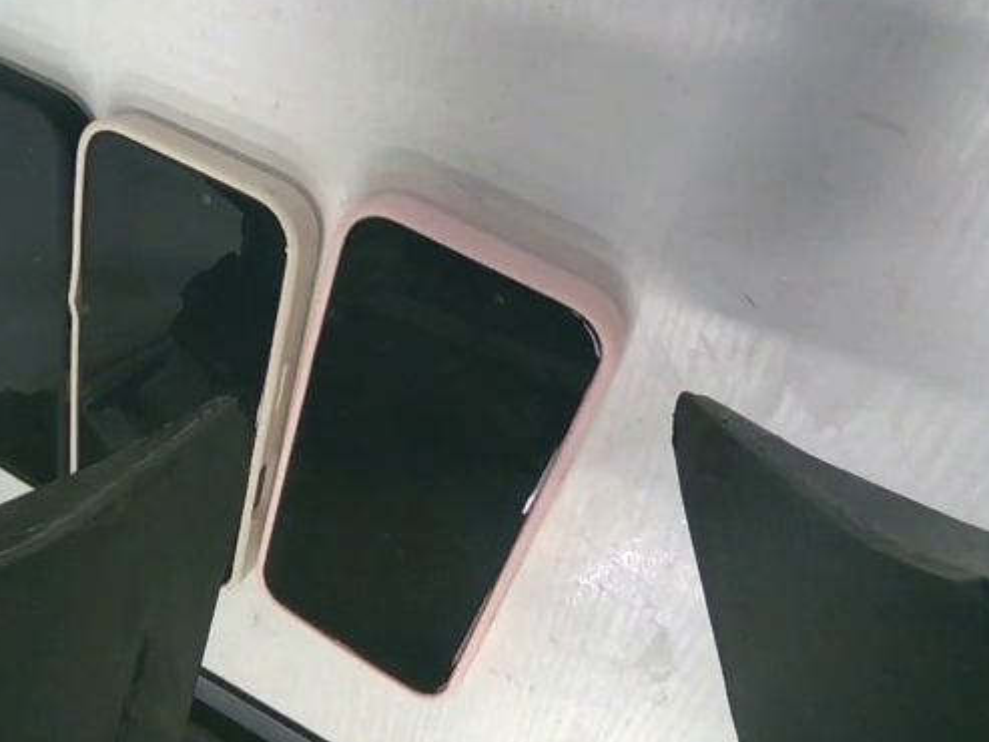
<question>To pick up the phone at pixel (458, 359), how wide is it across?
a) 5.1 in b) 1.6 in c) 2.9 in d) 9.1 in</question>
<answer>c)</answer>
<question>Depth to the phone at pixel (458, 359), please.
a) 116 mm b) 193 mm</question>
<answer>b)</answer>
